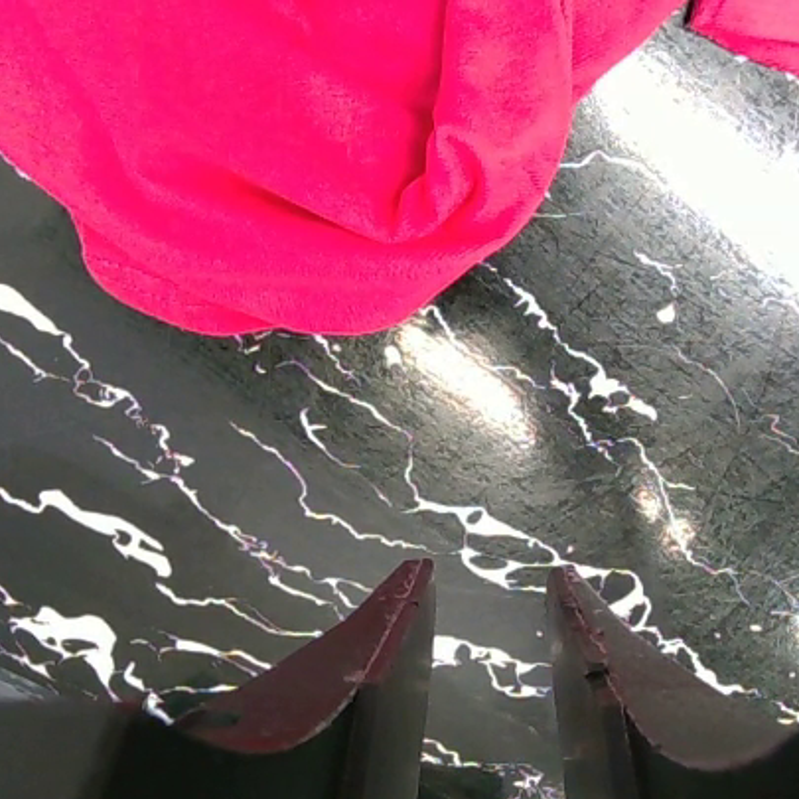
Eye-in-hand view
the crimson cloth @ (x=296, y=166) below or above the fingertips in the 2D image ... Above
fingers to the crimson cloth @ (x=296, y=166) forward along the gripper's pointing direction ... 11.5 centimeters
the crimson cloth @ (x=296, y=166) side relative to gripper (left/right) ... Left
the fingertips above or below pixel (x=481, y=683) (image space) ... Above
